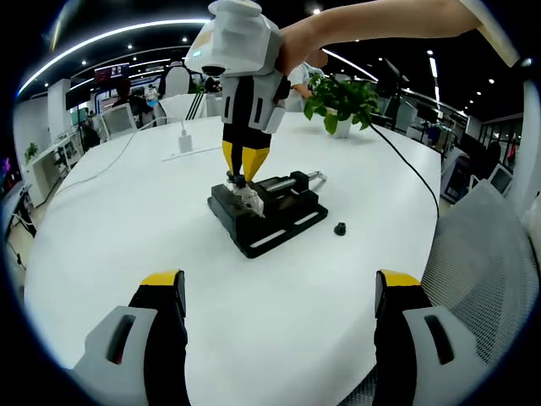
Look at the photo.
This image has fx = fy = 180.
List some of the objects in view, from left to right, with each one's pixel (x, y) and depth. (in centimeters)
white power adapter: [185, 142]; 44.2 cm
small black knob: [239, 180]; 22.1 cm
black bench vise: [290, 207]; 25.3 cm
small black knob: [341, 228]; 24.4 cm
green potted plant: [344, 104]; 64.6 cm
computer monitor: [389, 85]; 170.3 cm

